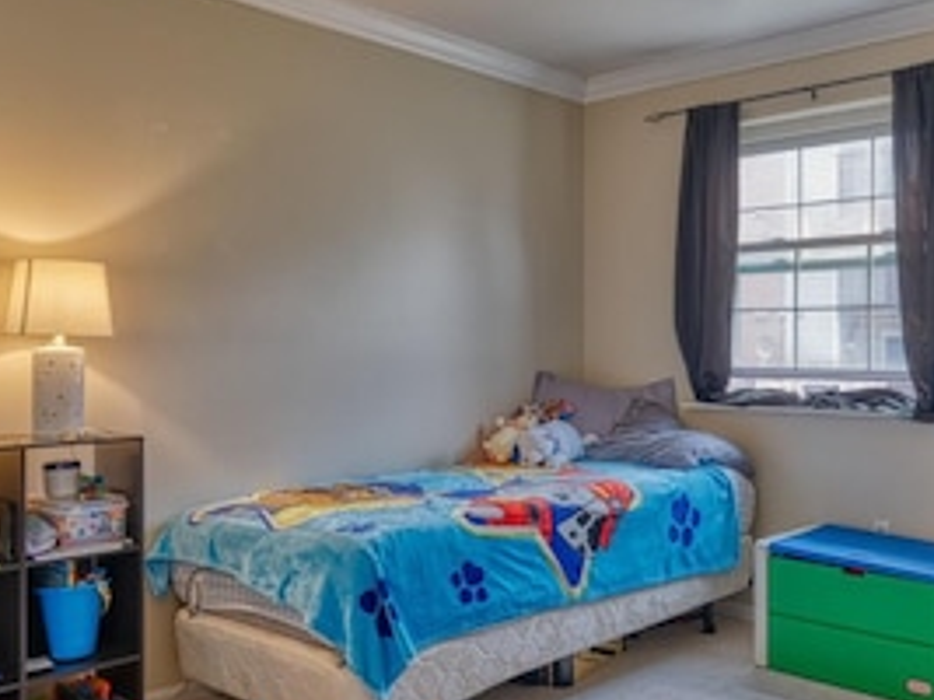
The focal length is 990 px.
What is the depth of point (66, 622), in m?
2.76
